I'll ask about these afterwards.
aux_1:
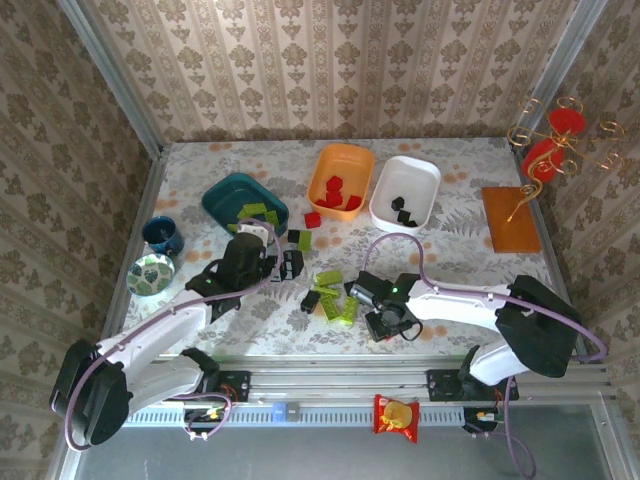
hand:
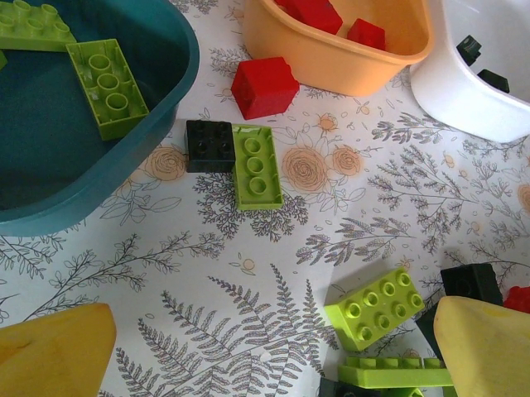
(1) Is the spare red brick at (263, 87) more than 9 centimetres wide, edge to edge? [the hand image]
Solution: nope
